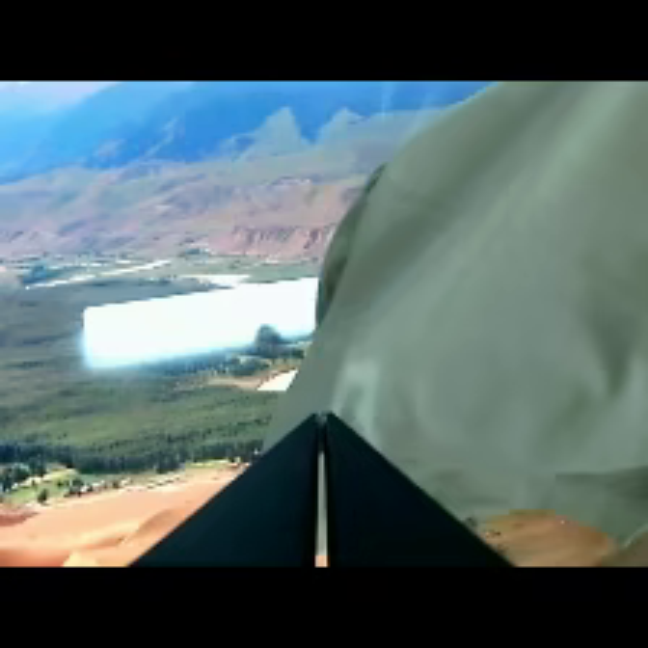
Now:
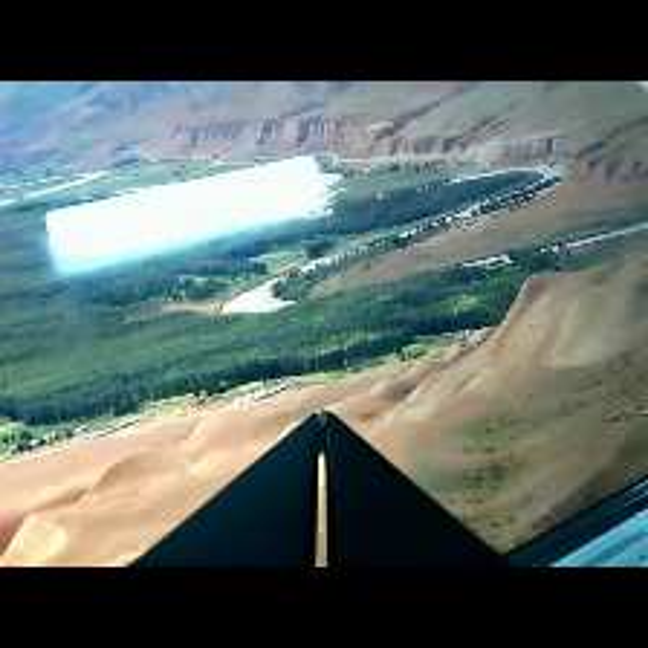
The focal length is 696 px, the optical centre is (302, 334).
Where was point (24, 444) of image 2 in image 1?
[75, 489]
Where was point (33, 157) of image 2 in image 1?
[112, 242]
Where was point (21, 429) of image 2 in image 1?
[74, 476]
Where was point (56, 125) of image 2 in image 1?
[135, 218]
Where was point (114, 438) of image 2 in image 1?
[154, 492]
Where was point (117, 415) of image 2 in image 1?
[159, 472]
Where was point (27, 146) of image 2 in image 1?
[109, 233]
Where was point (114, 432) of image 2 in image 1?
[155, 487]
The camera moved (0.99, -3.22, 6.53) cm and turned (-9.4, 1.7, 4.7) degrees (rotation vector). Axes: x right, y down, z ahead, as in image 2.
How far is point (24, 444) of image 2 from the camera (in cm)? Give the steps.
Match in image 1: (75, 489)
Lens distortion: small
Without the rotation = (75, 489) rotated by (9.4, -1.7, -4.7) degrees = (67, 392)
Shift in y = 392 - 444 = -52 px
Pixels from centre = 392 - 334 = 58 px
Depth = (focal length * move down - pixels from centre * move ahead) / shift = (696 * (-3.22) - 58 * 6.53) / (-52) = (-2241.12 - 378.74) / (-52) = -2619.86 / (-52) = 50.4 cm
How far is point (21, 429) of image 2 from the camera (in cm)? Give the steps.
Match in image 1: (74, 476)
Lens distortion: small
Without the rotation = (74, 476) rotated by (9.4, -1.7, -4.7) degrees = (64, 380)
Shift in y = 380 - 429 = -49 px
Pixels from centre = 380 - 334 = 46 px
Depth = (focal length * move down - pixels from centre * move ahead) / shift = (696 * (-3.22) - 46 * 6.53) / (-49) = (-2241.12 - 300.38) / (-49) = -2541.5 / (-49) = 51.9 cm
